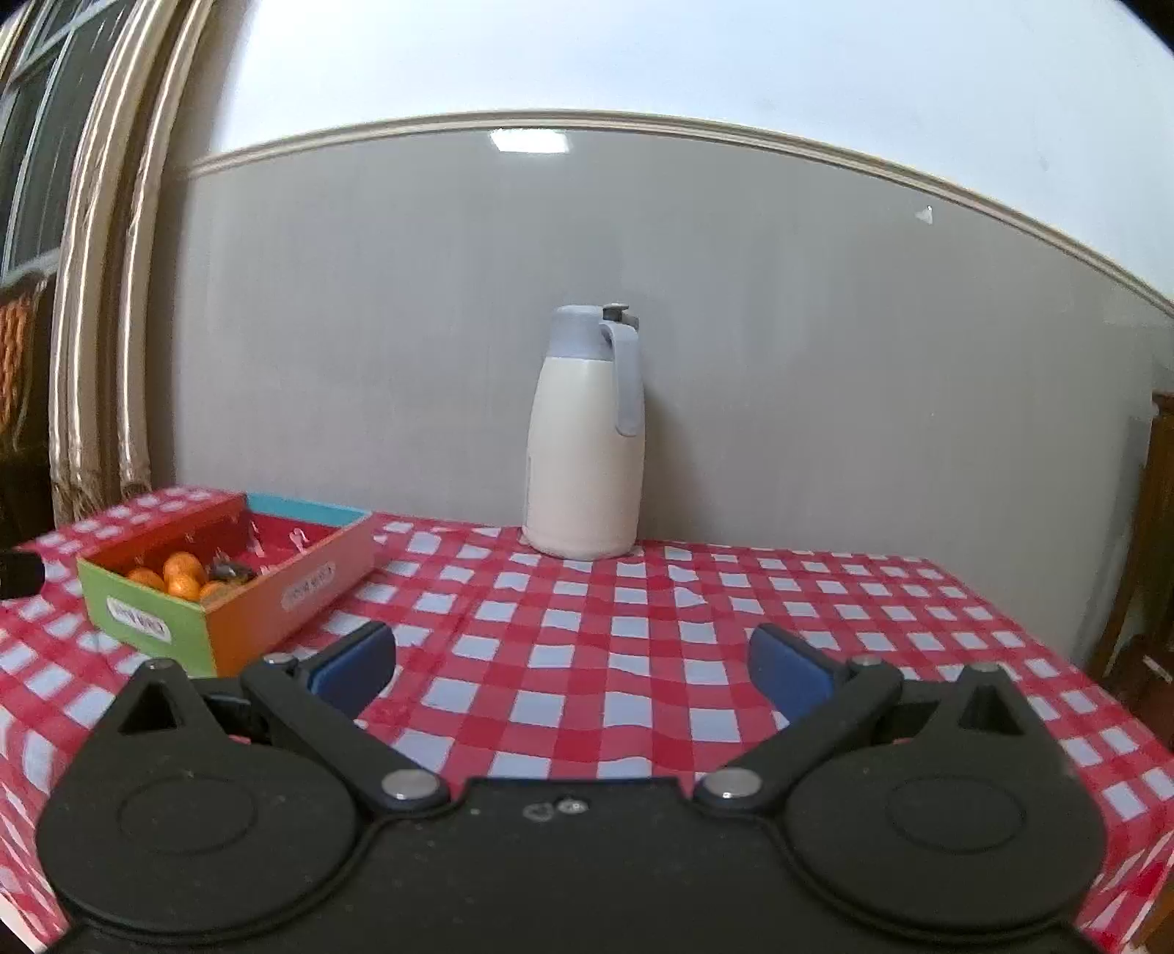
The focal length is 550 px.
Of the two, the jug and the box, which one is farther back? Answer: The jug, it's more distant.
How much does the jug measure along its longest side? Answer: Around 0.264 m, longest side.
